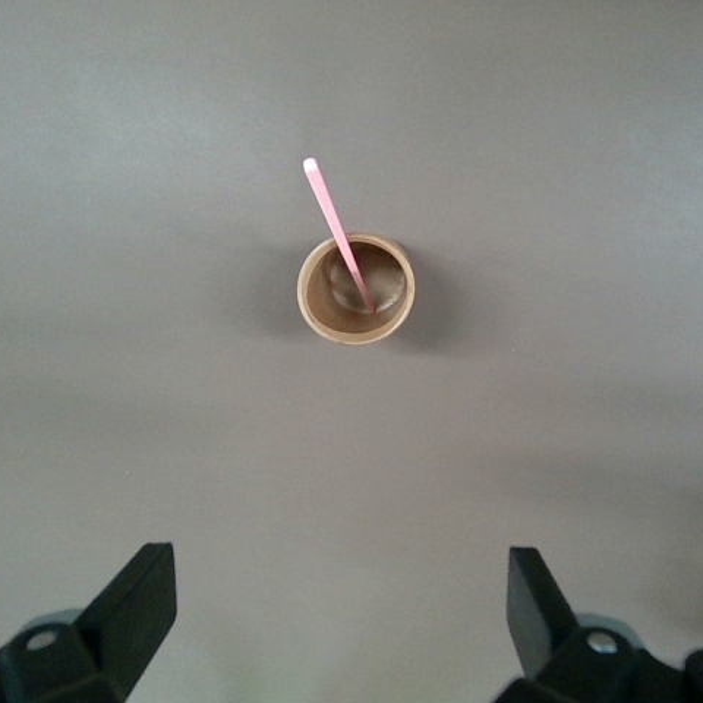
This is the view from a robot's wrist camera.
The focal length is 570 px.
how much the gripper must go left-right, up-down and front-back for touching the pale-pink chopstick? Use cm. Number only. Positive means right and down and forward. [-2.8, -14.3, 16.3]
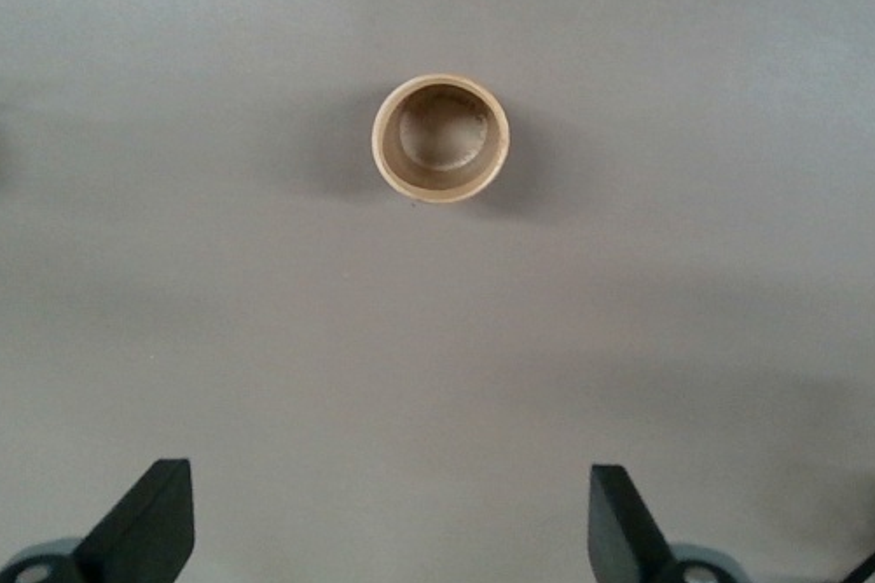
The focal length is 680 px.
how much the gripper must go left-right, up-down and front-back for touching the tan cup? Use cm. Number only. Use signs: + is right and down and forward. [1.3, -9.7, 37.7]
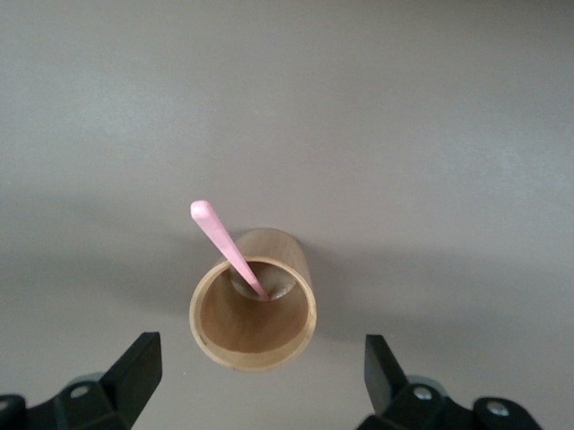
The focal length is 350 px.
how much the gripper must go left-right, up-down and front-back for touching the pale-pink chopstick? Use cm. Number only. Positive means right and down and forward. [-2.4, -6.2, -1.6]
